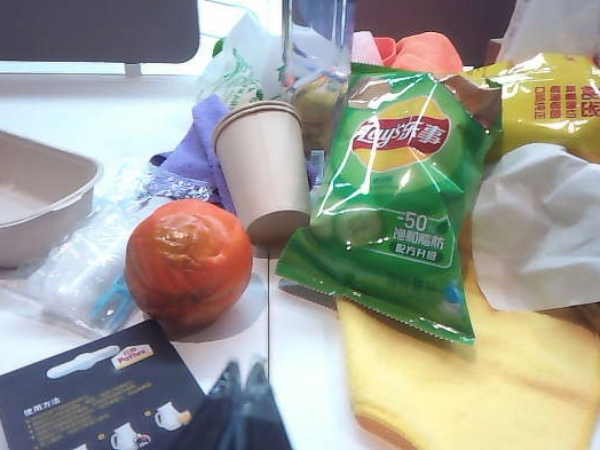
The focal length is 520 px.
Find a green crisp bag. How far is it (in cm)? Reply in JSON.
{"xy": [416, 134], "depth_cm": 33.7}
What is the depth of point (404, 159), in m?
0.329
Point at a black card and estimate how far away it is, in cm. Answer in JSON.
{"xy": [133, 393], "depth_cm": 27.0}
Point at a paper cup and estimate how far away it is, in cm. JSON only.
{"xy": [258, 141], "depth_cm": 39.6}
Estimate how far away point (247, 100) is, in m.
0.545
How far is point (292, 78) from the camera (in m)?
0.463
